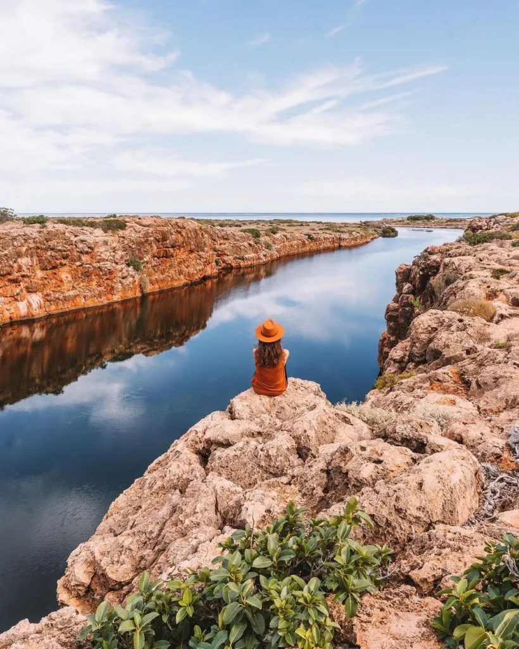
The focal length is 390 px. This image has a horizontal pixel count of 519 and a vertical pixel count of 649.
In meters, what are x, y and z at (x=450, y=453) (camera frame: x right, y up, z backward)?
(2.46, -1.65, -4.99)

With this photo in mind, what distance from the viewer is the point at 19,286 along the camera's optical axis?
32656mm

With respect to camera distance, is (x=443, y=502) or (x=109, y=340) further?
(x=109, y=340)

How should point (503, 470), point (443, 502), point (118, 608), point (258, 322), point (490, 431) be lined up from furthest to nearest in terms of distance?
1. point (258, 322)
2. point (490, 431)
3. point (503, 470)
4. point (443, 502)
5. point (118, 608)

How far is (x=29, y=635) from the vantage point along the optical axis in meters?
3.64

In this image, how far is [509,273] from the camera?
1702 cm

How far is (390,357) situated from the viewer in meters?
14.4

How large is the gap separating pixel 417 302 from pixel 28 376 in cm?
2251

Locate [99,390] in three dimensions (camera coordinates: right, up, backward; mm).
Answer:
(-8854, -3664, -21516)

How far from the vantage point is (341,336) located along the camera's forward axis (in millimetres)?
29781

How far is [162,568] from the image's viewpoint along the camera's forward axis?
4.74m

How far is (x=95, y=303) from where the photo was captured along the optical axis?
38312 mm

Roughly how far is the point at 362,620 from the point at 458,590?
995 mm

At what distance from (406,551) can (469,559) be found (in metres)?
0.65

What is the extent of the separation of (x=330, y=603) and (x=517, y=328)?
1112 centimetres

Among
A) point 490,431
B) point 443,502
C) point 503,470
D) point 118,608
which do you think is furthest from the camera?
point 490,431

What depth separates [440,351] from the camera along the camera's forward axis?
11258mm

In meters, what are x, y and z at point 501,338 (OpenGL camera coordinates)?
(6.70, -0.39, -10.75)

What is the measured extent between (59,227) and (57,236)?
191 centimetres

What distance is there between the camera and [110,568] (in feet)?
18.2

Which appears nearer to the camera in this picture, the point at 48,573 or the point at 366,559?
the point at 366,559

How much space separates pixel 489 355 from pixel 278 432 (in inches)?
230

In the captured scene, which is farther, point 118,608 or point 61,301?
point 61,301
